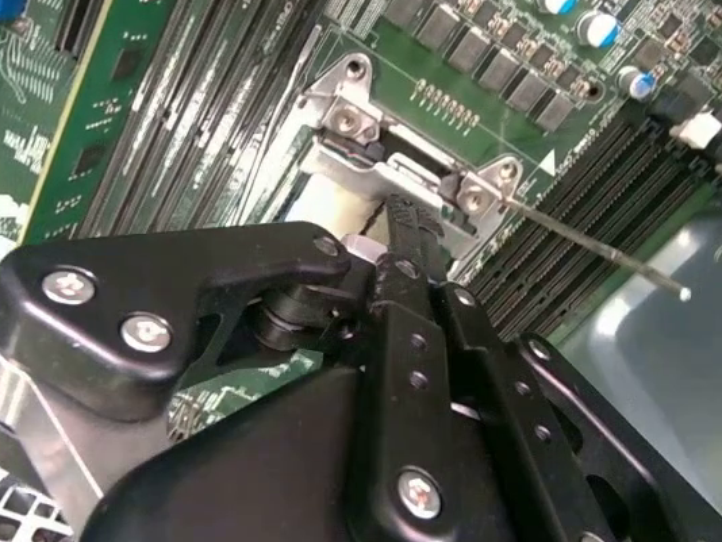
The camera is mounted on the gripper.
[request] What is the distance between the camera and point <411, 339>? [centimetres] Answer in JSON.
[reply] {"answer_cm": 9.2}
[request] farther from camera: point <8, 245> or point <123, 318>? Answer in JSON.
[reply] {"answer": "point <8, 245>"}
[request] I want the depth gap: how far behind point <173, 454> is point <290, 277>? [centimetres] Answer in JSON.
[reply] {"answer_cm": 4.1}
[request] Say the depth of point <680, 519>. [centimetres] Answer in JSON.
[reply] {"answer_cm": 8.6}
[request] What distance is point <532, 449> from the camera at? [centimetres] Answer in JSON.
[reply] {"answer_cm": 7.9}
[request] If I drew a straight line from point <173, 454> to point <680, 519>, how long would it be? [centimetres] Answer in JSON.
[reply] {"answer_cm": 8.0}
